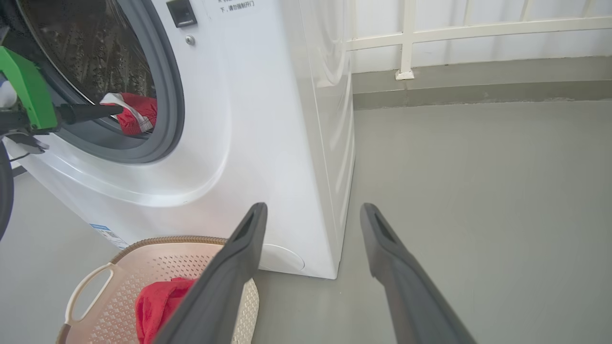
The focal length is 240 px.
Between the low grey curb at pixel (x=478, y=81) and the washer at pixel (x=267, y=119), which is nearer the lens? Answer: It's the washer.
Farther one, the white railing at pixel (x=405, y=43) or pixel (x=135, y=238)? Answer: The white railing at pixel (x=405, y=43) is the farther one.
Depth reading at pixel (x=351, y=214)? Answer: Its depth is about 58.8cm.
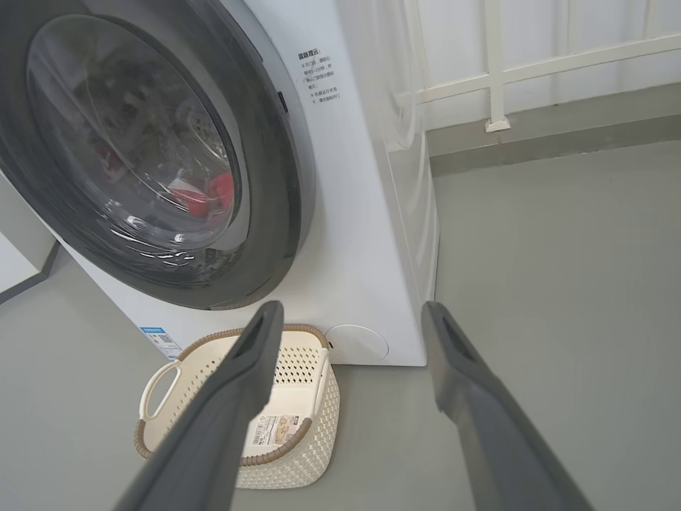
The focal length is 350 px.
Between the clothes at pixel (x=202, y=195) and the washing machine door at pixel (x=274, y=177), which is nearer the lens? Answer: It's the washing machine door.
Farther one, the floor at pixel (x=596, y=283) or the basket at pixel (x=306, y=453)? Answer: The floor is the farther one.
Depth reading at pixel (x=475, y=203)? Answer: Its depth is about 98.0cm.
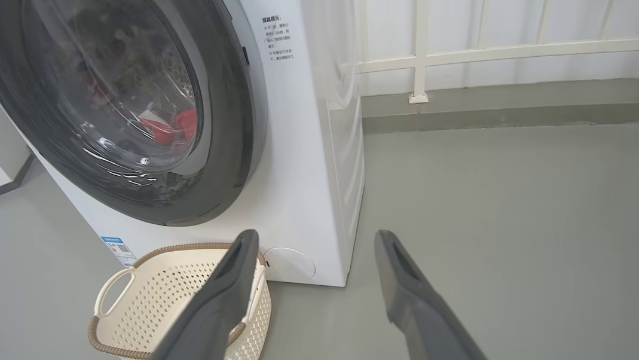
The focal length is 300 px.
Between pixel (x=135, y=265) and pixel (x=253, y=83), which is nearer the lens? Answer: It's pixel (x=253, y=83).
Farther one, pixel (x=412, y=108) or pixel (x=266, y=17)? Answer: Pixel (x=412, y=108) is the farther one.
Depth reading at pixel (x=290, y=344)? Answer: Its depth is about 51.0cm.
